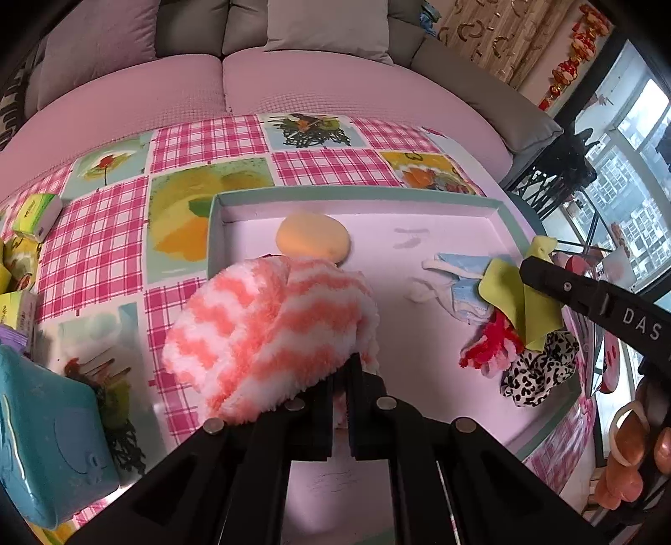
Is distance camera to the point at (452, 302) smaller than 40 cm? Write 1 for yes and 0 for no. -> 1
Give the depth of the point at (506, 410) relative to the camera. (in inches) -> 6 in
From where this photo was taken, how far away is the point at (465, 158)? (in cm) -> 35 cm
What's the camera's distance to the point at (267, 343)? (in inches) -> 3 in
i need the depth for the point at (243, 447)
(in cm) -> 6 cm
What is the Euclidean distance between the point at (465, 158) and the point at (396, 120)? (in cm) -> 14 cm
